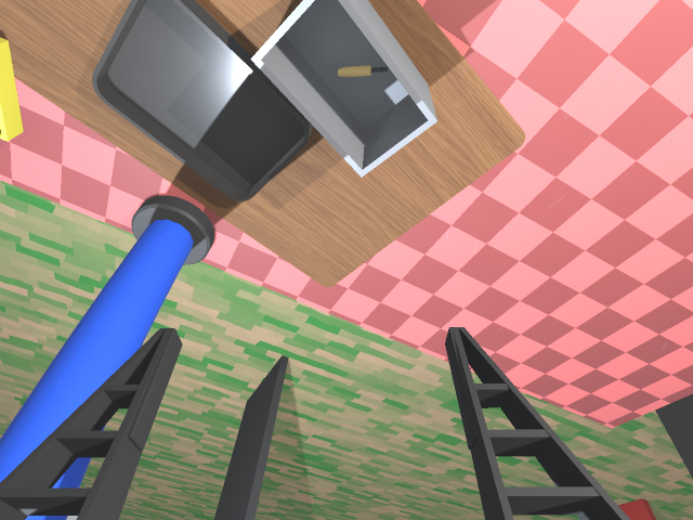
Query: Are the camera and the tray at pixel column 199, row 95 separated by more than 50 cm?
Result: No.
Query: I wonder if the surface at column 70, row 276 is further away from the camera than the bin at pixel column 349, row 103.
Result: Yes.
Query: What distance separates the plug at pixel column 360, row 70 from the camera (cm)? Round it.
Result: 33 cm.
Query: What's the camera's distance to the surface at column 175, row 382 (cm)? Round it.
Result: 190 cm.
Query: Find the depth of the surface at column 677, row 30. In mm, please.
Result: 307 mm.
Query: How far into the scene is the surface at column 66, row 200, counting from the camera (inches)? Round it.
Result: 18 in.
